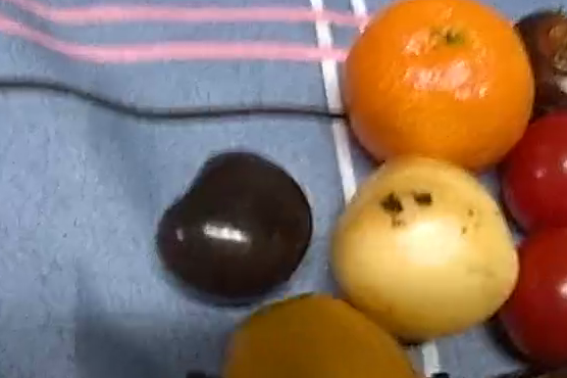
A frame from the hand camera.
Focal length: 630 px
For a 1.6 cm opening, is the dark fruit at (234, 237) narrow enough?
No
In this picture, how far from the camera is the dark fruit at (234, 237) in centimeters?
Roughly 12 cm
